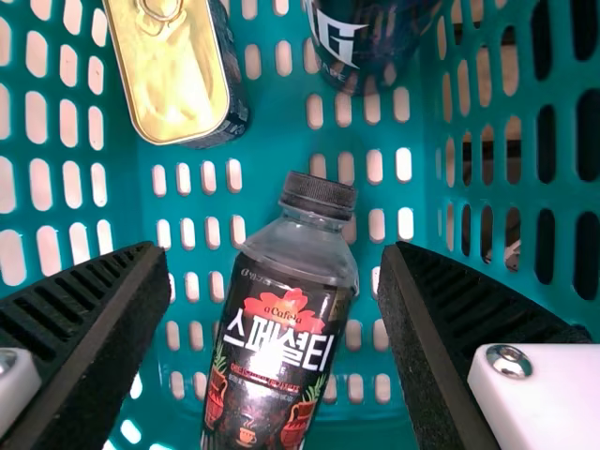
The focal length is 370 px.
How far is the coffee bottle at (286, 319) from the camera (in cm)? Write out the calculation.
Real span ≈ 6.1 cm
Edge pixels: (225, 305), (342, 333)
Apparent span = √((342 - 225)² + (333 - 305)²) = 120 px
Distance = focal length · real span / apparent span = 370 · 6.1 / 120 = 18.8 cm
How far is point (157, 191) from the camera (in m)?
0.25
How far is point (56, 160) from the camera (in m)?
0.19
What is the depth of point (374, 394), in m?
0.24
